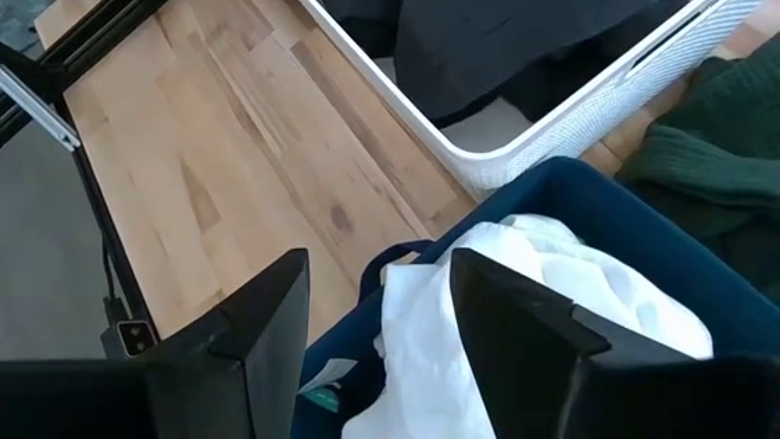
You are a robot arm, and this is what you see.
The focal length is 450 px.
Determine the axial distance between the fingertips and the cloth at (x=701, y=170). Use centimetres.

21.5

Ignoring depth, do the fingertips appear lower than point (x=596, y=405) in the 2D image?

no

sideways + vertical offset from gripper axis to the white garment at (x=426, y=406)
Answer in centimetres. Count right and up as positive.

3.3, -13.1

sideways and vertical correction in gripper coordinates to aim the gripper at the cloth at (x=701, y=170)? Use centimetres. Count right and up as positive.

25.1, -4.5

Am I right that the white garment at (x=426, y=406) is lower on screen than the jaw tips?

yes

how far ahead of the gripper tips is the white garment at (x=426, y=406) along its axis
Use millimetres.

83

